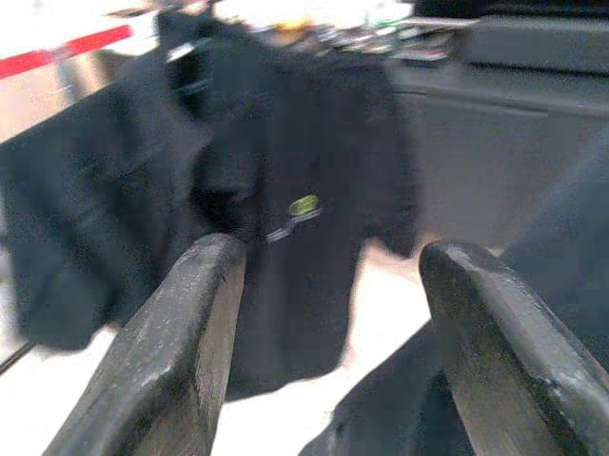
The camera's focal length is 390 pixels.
So which is further, the spot at pixel (272, 228) or the spot at pixel (260, 112)?
spot at pixel (272, 228)
Give me the depth of the spot at pixel (463, 331). Answer in mm. Digits only.
78
When you look at this picture and think about how far things are from the camera, which would you say is nearer, the spot at pixel (219, 392) or the spot at pixel (323, 379)?
spot at pixel (219, 392)
Is the spot at pixel (496, 18) nearer than 390 mm to the camera or not?
No.
Camera distance of the spot at pixel (221, 77)? Answer in mm. Digits only.
311
Straight-line distance, the spot at pixel (219, 392) to the spot at pixel (323, 379)? Answer in mm. Digits only.
837
